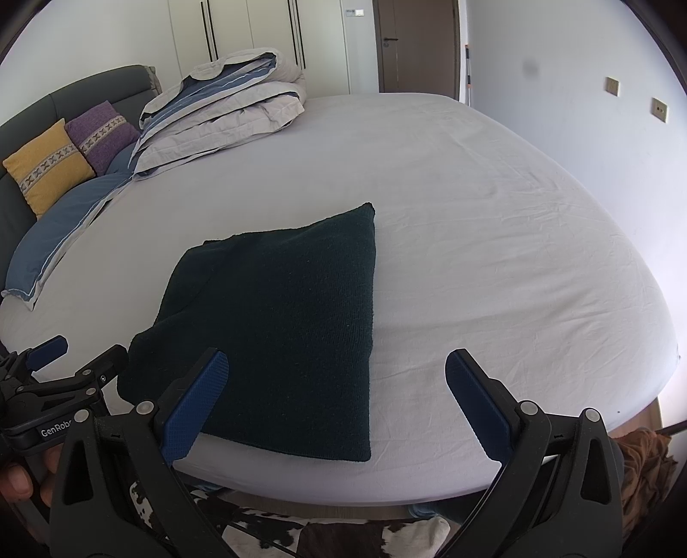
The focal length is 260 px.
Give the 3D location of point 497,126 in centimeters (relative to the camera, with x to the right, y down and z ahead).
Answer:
(61.2, -59.6, 78.3)

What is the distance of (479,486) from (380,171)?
568mm

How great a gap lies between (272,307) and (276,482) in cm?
17.4

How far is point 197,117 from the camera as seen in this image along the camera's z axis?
2.409ft

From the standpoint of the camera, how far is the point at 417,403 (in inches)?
9.03

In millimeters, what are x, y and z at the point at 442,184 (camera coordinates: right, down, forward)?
(207, -193, 493)

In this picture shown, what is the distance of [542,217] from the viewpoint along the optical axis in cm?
41.5

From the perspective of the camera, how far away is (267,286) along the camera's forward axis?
0.284 meters

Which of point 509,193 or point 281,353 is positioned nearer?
point 281,353

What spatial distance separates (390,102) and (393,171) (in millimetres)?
824

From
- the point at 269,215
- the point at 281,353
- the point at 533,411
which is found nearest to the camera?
the point at 533,411

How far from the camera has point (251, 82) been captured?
701mm

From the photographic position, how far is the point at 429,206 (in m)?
0.442

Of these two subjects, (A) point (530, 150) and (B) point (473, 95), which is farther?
(B) point (473, 95)

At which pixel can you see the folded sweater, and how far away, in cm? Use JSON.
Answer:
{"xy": [283, 326], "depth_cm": 25.0}

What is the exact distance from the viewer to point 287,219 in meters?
0.439

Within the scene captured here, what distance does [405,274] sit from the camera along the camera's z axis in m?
0.341

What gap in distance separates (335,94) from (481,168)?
2.114 metres
